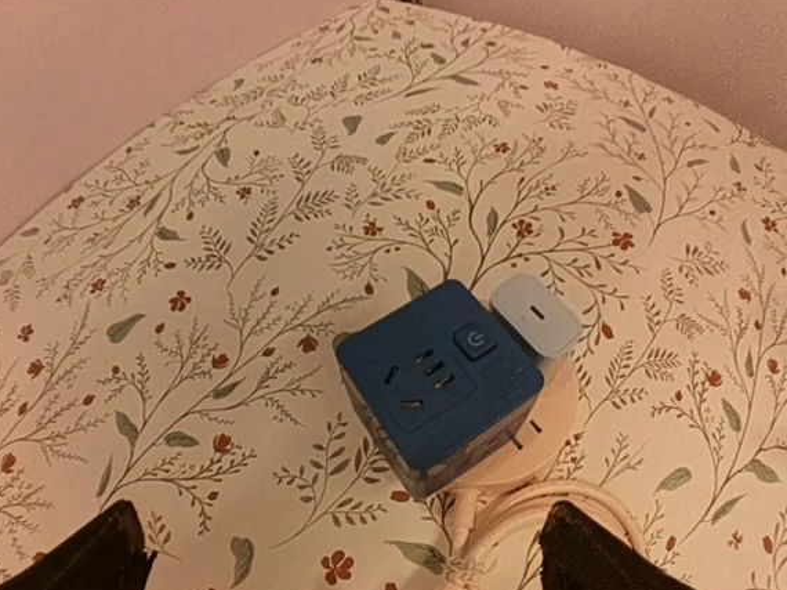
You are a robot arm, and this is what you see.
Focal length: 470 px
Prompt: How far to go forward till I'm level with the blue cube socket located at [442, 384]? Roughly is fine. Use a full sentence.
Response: The gripper's remaining advance to be level with the blue cube socket located at [442, 384] is 7cm.

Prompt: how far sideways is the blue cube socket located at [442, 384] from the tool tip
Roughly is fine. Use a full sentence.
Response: The lateral shift required before the jaws line up with the blue cube socket located at [442, 384] is 4cm right.

